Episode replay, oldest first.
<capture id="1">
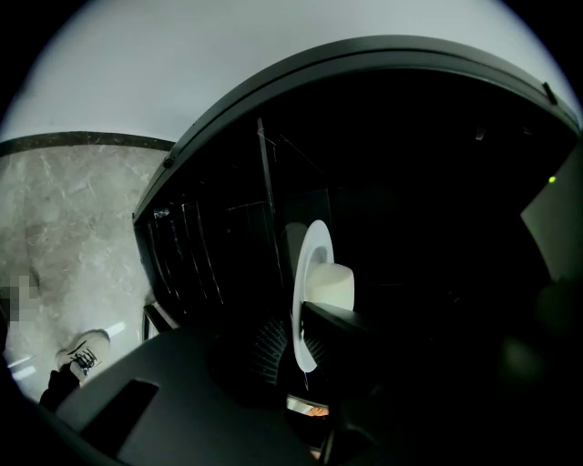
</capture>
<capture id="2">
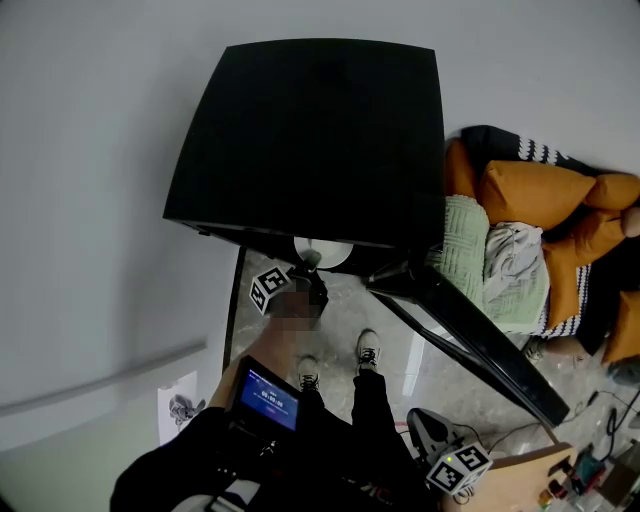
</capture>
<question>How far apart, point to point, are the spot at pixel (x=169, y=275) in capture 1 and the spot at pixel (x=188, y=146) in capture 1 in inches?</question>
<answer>around 17.5 in</answer>
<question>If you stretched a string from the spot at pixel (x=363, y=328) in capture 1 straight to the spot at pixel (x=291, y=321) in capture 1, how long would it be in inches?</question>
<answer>around 2.3 in</answer>
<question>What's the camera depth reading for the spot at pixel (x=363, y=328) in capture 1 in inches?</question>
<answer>around 2.1 in</answer>
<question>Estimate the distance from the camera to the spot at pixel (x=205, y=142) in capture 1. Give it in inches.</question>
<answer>around 3.3 in</answer>
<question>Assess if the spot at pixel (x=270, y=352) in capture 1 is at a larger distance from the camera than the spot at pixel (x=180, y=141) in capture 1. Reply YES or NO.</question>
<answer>NO</answer>
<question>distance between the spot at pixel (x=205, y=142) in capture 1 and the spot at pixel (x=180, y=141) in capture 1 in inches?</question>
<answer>around 1.9 in</answer>
